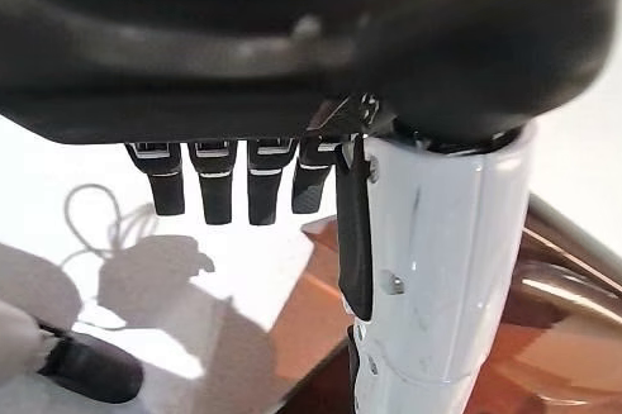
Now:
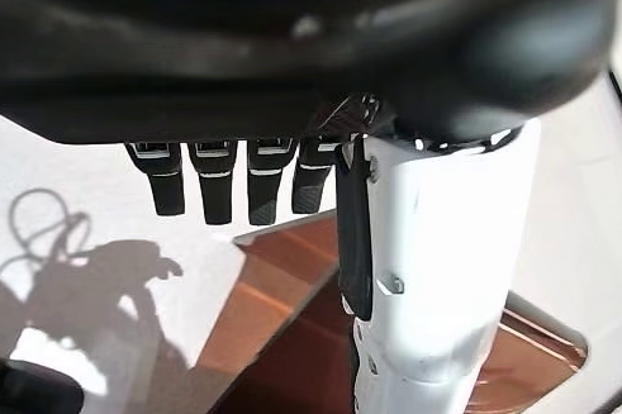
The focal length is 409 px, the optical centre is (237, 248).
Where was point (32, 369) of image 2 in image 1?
[95, 344]
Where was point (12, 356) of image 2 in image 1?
[76, 331]
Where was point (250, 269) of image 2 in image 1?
[318, 259]
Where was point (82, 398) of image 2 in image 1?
[142, 378]
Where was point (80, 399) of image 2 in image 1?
[139, 379]
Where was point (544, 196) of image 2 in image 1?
out of view
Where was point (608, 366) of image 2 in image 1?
out of view
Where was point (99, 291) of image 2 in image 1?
[163, 271]
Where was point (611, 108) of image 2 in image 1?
out of view
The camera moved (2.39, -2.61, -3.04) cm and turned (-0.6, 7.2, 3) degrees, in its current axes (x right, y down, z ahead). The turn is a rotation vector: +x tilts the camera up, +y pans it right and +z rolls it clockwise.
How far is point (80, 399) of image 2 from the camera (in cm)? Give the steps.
Same point in image 1: (139, 379)
Lens distortion: small
With the camera's turn undone = (139, 379) rotated by (0.6, -7.2, -3) degrees = (90, 386)
Disparity in y = 386 - 399 = -13 px
Pixels from centre = 386 - 248 = 138 px
Depth = (focal length * move down - pixels from centre * move ahead) / disparity = (409 * (-2.61) - 138 * (-3.04)) / (-13) = (-1067.49 - (-419.52)) / (-13) = -647.97 / (-13) = 49.8 cm
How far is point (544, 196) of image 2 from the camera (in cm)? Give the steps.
Same point in image 1: out of view, so can't triangulate
Depth by eye ≈ 113.9 cm
